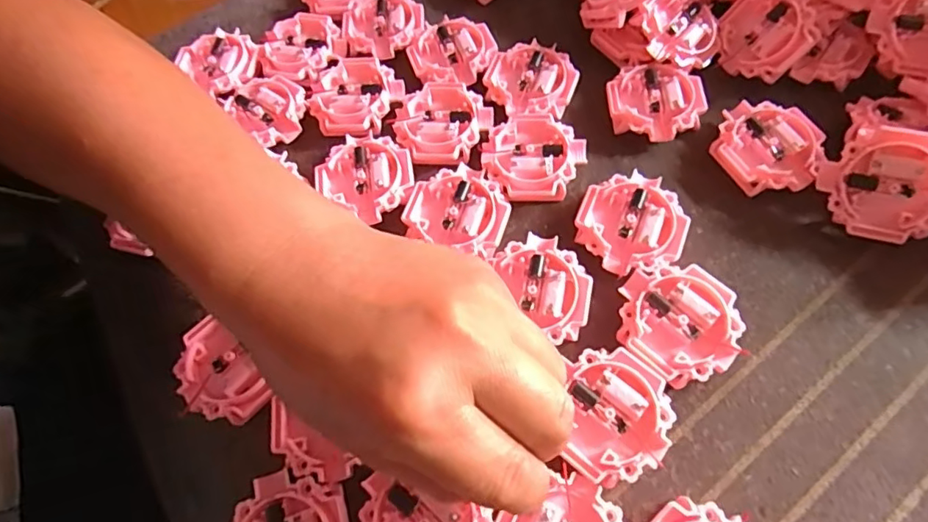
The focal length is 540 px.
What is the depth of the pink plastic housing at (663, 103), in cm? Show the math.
Endpoints: (607, 103), (707, 103)
True size ≈ 5.7 cm
Size in pixels = 707 - 607 = 100 px
Depth = focal length · true size / size in pixels = 540 · 5.7 / 100 = 30.8 cm
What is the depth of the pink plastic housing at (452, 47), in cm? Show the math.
Endpoints: (406, 50), (498, 50)
True size ≈ 5.7 cm
Size in pixels = 498 - 406 = 92 px
Depth = focal length · true size / size in pixels = 540 · 5.7 / 92 = 33.5 cm
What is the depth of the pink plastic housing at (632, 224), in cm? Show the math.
Endpoints: (574, 222), (690, 222)
True size ≈ 5.9 cm
Size in pixels = 690 - 574 = 116 px
Depth = focal length · true size / size in pixels = 540 · 5.9 / 116 = 27.5 cm
